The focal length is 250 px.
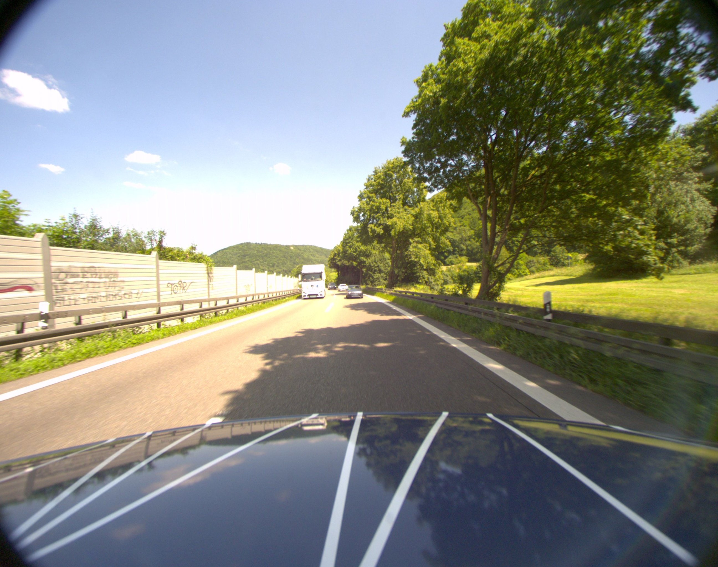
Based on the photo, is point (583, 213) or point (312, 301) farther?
point (312, 301)

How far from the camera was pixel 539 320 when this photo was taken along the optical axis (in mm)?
5356

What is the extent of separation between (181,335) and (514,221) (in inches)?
637

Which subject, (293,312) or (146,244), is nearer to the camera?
(146,244)

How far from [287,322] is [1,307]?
25.8ft

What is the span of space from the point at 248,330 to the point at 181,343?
2225 mm

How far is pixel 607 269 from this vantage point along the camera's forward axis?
99.1 ft

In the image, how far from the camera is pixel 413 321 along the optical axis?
10315 millimetres

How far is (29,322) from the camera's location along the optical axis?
564 cm

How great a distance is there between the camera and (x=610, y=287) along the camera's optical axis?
22.6 metres

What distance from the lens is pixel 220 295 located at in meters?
16.7

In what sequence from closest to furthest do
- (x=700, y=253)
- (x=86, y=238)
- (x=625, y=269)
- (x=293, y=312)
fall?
(x=86, y=238), (x=293, y=312), (x=700, y=253), (x=625, y=269)

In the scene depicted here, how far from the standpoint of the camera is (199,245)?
15.0 meters

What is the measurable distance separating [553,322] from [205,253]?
666 inches

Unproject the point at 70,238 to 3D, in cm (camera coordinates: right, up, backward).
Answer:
(-1147, 187, -997)

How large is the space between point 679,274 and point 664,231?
4.96m

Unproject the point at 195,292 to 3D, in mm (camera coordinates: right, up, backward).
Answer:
(-9113, -345, -13894)

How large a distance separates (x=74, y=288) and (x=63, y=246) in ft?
12.4

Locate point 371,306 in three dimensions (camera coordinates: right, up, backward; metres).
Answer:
(0.77, -1.37, -17.37)

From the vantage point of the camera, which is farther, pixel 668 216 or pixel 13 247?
pixel 668 216

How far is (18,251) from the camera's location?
6553mm

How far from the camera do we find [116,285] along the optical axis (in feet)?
30.3

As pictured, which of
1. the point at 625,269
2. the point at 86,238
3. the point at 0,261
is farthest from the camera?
the point at 625,269
